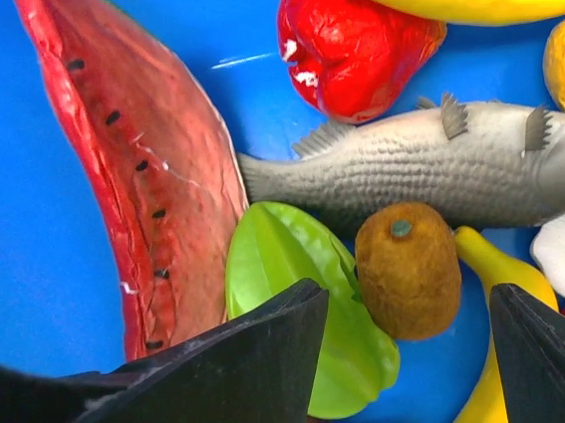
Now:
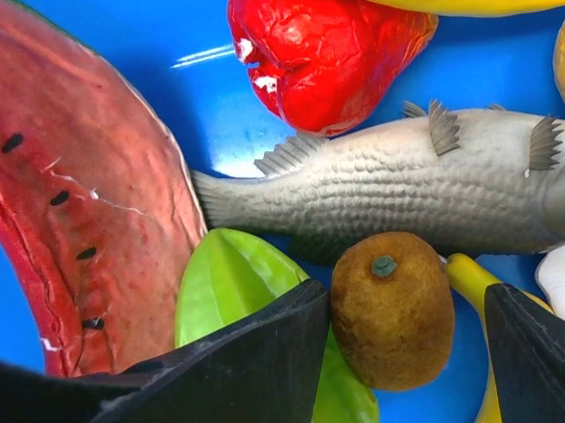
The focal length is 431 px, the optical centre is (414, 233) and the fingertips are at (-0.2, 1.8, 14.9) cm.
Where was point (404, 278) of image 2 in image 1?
[419, 237]
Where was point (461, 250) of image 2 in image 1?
[468, 223]
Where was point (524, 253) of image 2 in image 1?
[521, 226]
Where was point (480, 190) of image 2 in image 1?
[484, 168]
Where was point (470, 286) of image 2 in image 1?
[475, 254]
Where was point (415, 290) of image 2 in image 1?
[429, 245]
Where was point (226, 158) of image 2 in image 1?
[265, 144]
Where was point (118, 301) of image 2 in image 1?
[180, 256]
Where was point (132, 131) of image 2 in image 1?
[194, 116]
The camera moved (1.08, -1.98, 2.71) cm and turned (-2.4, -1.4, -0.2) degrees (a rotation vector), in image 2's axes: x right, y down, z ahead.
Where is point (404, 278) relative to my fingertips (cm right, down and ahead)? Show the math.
Match in image 1: (419, 237)
Lens distortion: small
With the camera's turn undone = (419, 237) rotated by (2.4, 1.4, 0.2) degrees = (430, 219)
Disparity in y = 219 - 278 = -59 px
Pixels from centre = 219 - 233 = -14 px
Depth = (focal length * move down - pixels from centre * move ahead) / disparity = (431 * (-1.98) - (-14) * 2.71) / (-59) = (-853.38 - (-37.94)) / (-59) = -815.44 / (-59) = 13.8 cm
Right of the camera = (x - centre x) * depth / focal length = (404 - 414) * 13.8 / 431 = -0.3 cm
Down from the camera = (y - centre y) * depth / focal length = (278 - 233) * 13.8 / 431 = 1.4 cm
Offset = (right, down, depth) - fingertips = (-0.3, 1.4, 13.8) - (-0.2, 1.8, 14.9) = (-0.1, -0.4, -1.1) cm
If I closed now, would that point be between the fingertips? maybe
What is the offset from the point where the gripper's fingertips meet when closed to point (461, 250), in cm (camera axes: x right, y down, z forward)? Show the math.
Match in image 1: (468, 223)
Lens distortion: small
With the camera's turn undone = (468, 223) rotated by (2.4, 1.4, 0.2) degrees = (479, 205)
Disparity in y = 205 - 250 = -45 px
Pixels from centre = 205 - 233 = -28 px
Depth = (focal length * move down - pixels from centre * move ahead) / disparity = (431 * (-1.98) - (-28) * 2.71) / (-45) = (-853.38 - (-75.88)) / (-45) = -777.5 / (-45) = 17.3 cm
Right of the camera = (x - centre x) * depth / focal length = (461 - 414) * 17.3 / 431 = 1.9 cm
Down from the camera = (y - centre y) * depth / focal length = (250 - 233) * 17.3 / 431 = 0.7 cm
Offset = (right, down, depth) - fingertips = (1.9, 0.7, 17.3) - (-0.2, 1.8, 14.9) = (2.1, -1.1, 2.4) cm
If I closed now, would that point be between the fingertips? no
